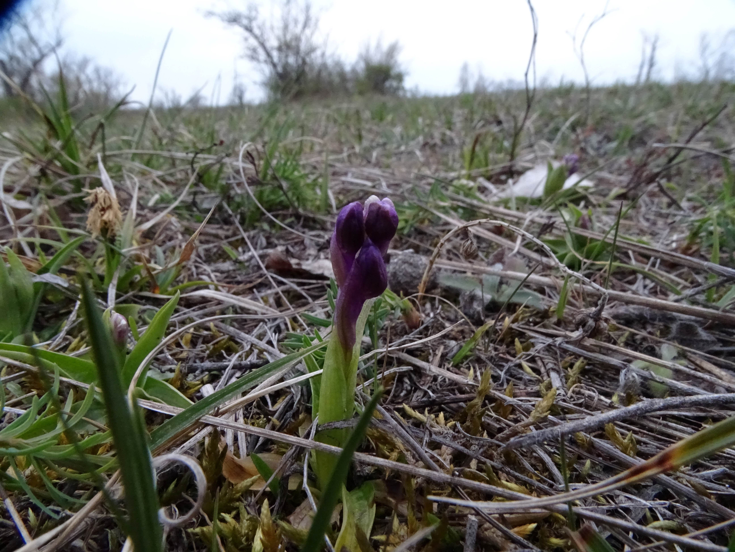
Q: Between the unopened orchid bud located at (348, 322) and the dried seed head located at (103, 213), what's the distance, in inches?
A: approximately 6.3 inches
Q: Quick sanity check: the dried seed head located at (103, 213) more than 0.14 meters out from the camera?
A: yes
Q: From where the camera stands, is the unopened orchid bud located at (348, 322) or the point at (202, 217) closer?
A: the unopened orchid bud located at (348, 322)
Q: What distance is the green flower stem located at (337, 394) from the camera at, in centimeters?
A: approximately 13.8 centimeters
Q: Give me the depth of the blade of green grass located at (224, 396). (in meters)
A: approximately 0.140 meters
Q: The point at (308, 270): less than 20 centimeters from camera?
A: no
